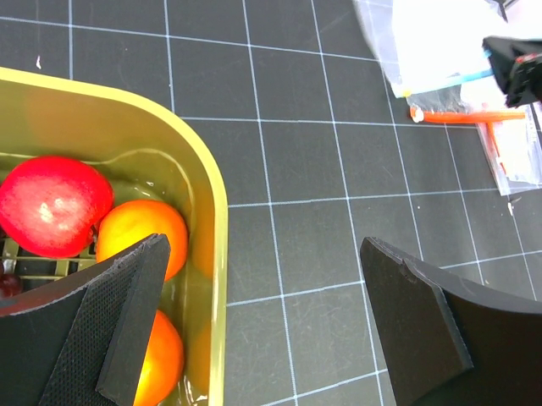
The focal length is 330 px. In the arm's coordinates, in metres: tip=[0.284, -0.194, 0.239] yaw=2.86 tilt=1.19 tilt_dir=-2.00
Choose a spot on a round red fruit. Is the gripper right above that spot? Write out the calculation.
Round red fruit: pixel (51, 203)
Going straight down, the gripper lands at: (195, 278)
Error right in the image: about -0.118 m
Error up in the image: about 0.044 m
Image right, in the arm's axes = (cos(yaw), sin(yaw)) = (cos(2.86), sin(2.86)) = (-0.961, 0.278)
Image up, in the arm's axes = (-sin(yaw), cos(yaw)) = (-0.278, -0.961)
Move = error right * image right + error up * image up = -0.118 * (-0.961, 0.278) + 0.044 * (-0.278, -0.961) = (0.101, -0.075) m
New position = tip + move = (0.284, -0.194) + (0.101, -0.075) = (0.385, -0.269) m
Distance to move = sqrt(0.101^2 + (-0.075)^2) = 0.126 m
Lined up (within 0.02 m)? 0.126 >= 0.02, so no
